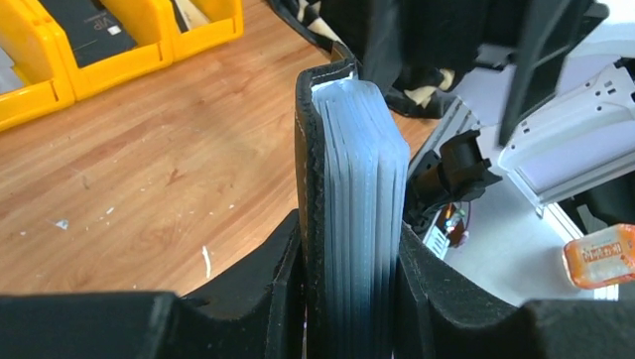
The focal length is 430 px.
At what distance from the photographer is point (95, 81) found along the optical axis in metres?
0.44

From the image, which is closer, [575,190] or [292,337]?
[292,337]

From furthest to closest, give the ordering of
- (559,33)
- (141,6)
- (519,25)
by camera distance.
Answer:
(141,6), (519,25), (559,33)

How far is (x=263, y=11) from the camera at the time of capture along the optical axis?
26.65 inches

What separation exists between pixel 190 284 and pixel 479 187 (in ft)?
1.28

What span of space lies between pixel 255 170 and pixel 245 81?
13.5cm

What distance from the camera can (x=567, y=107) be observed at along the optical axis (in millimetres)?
495

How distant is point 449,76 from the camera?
0.74 m

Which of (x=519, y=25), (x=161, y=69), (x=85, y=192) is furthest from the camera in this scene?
(x=161, y=69)

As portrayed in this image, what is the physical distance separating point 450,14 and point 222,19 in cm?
43.9

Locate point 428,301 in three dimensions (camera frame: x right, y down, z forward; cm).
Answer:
(2.0, 2.2, 7.5)

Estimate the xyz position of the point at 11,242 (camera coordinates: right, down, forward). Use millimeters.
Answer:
(-257, 53, 383)

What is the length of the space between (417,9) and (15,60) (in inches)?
16.09

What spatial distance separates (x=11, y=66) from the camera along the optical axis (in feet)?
1.43

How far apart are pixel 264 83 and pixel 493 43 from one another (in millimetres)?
434

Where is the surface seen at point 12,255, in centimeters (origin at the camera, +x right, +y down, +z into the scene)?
(-25.4, 6.3, 38.0)

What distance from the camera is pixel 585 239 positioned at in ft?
2.71

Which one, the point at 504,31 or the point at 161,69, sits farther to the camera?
the point at 161,69

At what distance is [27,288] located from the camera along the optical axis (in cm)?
37.6

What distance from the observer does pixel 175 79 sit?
1.762ft

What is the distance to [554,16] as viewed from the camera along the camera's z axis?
161 mm

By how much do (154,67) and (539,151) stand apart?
483mm

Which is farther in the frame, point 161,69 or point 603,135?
point 603,135
